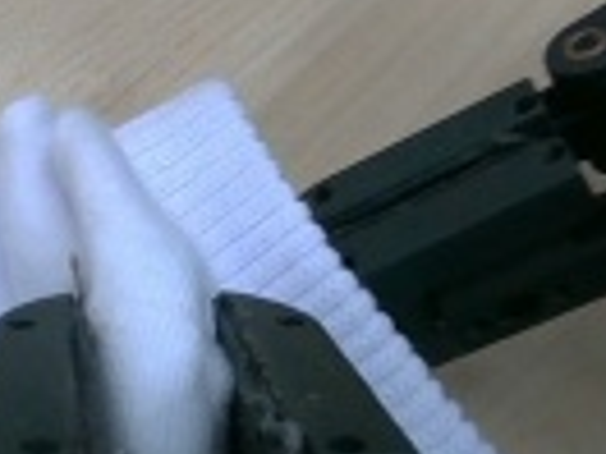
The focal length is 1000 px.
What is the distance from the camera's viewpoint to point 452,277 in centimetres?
12.2

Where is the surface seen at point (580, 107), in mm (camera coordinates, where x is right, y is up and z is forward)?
(33, 15, 137)

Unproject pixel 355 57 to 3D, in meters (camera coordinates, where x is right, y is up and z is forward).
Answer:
(0.008, 0.031, 0.191)

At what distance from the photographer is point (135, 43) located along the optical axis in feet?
0.54

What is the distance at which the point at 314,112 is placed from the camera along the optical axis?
179 millimetres

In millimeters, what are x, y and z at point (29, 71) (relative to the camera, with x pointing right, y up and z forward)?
(-42, 25, 152)

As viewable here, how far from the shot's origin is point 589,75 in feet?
0.44

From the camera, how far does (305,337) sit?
0.09 meters

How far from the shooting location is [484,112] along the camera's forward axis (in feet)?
0.46

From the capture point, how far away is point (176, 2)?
0.572ft

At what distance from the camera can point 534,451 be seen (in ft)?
0.56

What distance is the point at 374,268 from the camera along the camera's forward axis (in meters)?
0.11
